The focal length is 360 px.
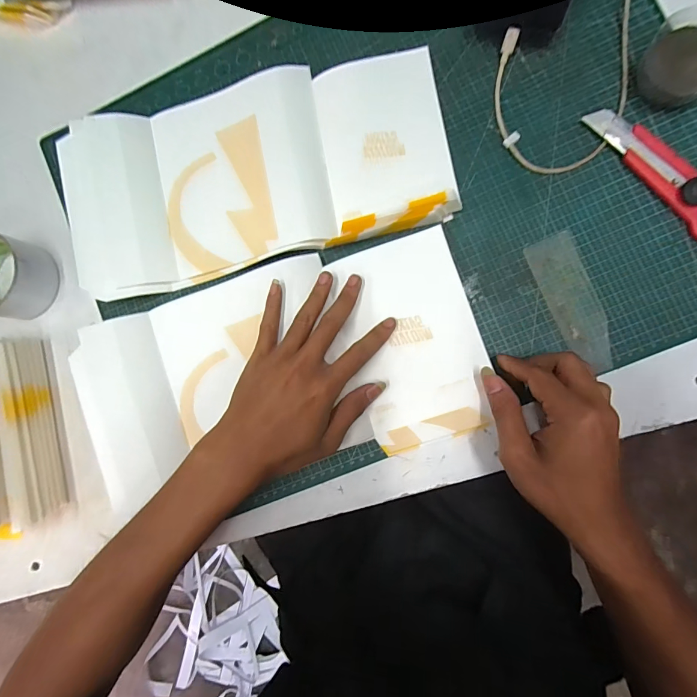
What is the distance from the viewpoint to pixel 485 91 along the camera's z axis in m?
0.340

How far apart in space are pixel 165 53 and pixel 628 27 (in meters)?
0.459

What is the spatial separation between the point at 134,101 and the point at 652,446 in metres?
1.227

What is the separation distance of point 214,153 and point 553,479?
40.9cm

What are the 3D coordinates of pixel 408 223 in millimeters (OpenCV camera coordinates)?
(54, -112, 326)

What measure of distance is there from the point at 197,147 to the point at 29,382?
0.289 m

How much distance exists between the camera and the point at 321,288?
0.316 metres

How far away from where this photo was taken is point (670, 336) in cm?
30.8

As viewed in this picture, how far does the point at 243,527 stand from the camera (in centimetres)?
34.6

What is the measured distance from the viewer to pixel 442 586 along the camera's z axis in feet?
1.258

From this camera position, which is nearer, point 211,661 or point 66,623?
point 66,623

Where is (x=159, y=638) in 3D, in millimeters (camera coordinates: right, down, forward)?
(-557, 855, 1074)

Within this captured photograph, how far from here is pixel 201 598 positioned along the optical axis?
104.3cm

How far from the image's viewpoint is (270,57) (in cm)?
37.2

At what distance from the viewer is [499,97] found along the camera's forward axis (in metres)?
0.335

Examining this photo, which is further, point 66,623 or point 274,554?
point 274,554

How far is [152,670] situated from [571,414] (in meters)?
1.446

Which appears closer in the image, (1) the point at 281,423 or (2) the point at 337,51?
(1) the point at 281,423

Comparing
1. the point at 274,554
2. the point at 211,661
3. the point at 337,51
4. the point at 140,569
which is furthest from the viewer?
the point at 211,661

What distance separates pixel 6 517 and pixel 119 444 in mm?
133

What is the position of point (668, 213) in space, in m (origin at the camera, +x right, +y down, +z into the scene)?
(0.275, -0.116, 0.313)

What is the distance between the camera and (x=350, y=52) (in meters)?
0.361

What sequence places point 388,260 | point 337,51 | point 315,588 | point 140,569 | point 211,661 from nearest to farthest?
point 140,569 → point 388,260 → point 337,51 → point 315,588 → point 211,661
